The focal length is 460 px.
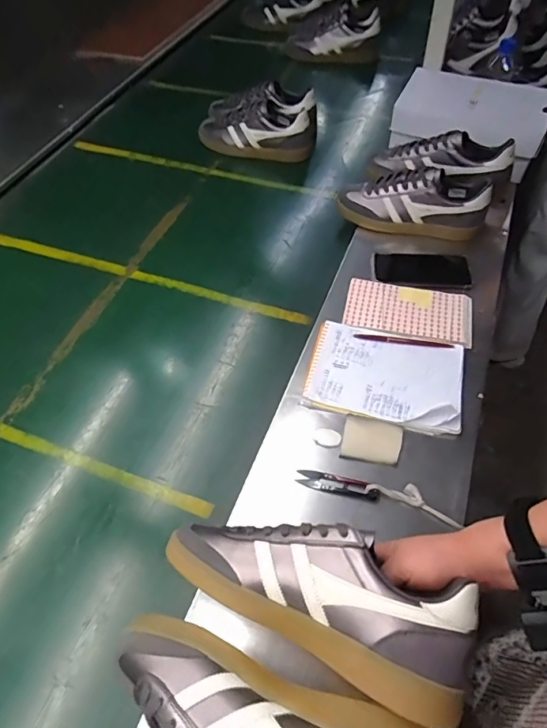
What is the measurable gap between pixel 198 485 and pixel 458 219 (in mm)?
631

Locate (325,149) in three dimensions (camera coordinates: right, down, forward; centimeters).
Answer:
(13.7, -56.8, 120.8)

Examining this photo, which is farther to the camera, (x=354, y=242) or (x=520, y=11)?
(x=520, y=11)

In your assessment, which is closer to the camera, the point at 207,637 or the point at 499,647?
the point at 207,637

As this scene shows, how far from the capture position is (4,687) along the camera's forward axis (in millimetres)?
487

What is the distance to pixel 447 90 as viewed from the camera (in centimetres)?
94.3

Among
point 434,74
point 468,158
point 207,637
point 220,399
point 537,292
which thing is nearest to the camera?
point 207,637

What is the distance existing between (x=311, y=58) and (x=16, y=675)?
5.158 feet

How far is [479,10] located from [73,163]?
1027 millimetres

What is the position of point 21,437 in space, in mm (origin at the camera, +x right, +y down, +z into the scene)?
(-367, 107, 665)

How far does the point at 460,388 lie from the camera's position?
2.116 feet

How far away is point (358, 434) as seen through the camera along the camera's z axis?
611mm

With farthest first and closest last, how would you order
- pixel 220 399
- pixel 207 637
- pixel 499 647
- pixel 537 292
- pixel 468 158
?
pixel 537 292
pixel 468 158
pixel 220 399
pixel 499 647
pixel 207 637

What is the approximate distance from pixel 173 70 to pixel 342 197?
1.10m

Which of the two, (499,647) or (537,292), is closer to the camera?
(499,647)

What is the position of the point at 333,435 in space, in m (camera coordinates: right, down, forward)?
(0.081, 0.096, 0.612)

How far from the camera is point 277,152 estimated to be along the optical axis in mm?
1031

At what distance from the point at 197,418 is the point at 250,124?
706 mm

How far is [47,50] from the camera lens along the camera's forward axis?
148.7 cm

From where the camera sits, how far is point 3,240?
2.994 feet

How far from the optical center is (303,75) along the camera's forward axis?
1.44 m

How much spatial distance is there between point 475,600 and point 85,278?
97.3 cm

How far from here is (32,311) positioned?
1011mm
